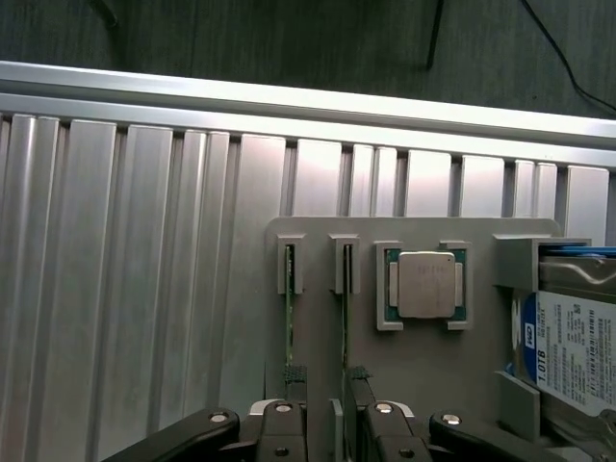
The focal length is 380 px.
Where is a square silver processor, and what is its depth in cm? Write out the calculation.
Pixel: (426, 273)
Edges: (426, 251), (426, 318)
Apparent size = 318 − 251 = 67 px
Actual size ≈ 4.3 cm
Distance from the camera = focal length × actual size ÷ apparent size = 380 × 4.3 ÷ 67 = 24.4 cm
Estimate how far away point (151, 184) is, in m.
0.263
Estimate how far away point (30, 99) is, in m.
0.262
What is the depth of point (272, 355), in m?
0.258
